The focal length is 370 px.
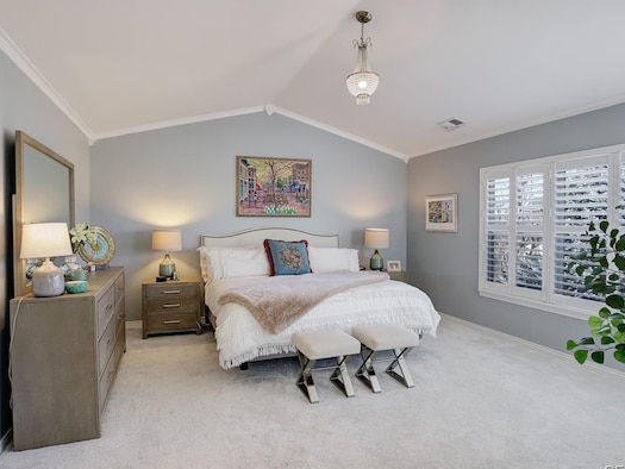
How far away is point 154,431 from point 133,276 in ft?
8.74

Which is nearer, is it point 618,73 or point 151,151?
point 618,73

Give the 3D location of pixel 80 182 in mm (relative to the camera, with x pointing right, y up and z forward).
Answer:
(-2520, 562, 3914)

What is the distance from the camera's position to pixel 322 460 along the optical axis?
6.97 ft

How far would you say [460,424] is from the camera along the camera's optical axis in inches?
99.2

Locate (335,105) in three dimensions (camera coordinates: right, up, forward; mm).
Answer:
(280, 1634, 4646)

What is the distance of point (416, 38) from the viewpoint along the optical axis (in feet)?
9.97

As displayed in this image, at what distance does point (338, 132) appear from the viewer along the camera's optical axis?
554 centimetres

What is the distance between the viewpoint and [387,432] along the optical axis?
2.41 m

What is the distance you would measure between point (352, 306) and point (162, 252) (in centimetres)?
269

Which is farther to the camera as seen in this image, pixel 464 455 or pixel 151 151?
pixel 151 151

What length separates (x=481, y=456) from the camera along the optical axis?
2193 mm

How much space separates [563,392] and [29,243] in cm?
393

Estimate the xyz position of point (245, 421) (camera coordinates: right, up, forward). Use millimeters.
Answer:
(-451, -1258, 2495)

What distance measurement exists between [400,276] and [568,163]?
242 centimetres

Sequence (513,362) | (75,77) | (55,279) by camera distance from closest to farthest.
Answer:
(55,279)
(75,77)
(513,362)

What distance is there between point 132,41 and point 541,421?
3784mm

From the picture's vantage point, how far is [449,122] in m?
4.42

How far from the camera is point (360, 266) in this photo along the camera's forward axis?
218 inches

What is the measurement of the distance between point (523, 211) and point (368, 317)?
86.4 inches

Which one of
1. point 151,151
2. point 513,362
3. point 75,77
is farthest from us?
point 151,151

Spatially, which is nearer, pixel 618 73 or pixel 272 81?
pixel 618 73

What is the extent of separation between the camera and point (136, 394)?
9.28 ft
